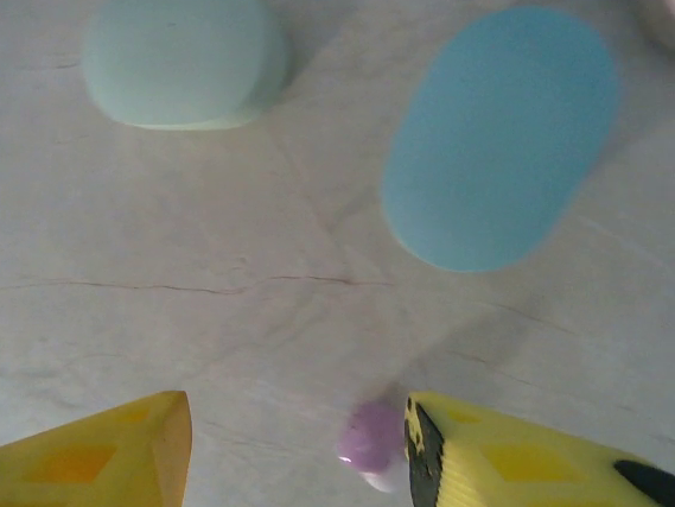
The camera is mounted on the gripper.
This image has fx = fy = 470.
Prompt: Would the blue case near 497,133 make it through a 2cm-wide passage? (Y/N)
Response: N.

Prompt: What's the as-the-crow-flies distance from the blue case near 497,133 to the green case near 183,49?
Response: About 8.1cm.

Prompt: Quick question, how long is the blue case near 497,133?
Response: About 5.9cm.

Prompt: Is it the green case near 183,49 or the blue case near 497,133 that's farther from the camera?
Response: The green case.

